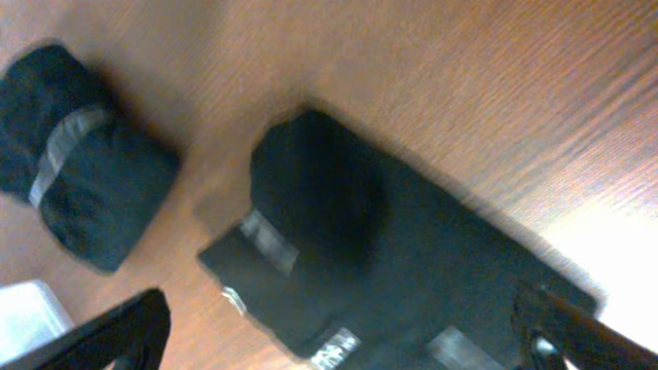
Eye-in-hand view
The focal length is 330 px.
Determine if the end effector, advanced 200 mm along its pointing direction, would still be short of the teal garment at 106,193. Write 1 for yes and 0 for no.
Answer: 0
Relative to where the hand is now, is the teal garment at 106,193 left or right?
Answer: Left.
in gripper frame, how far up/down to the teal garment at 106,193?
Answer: Down: 33 mm.
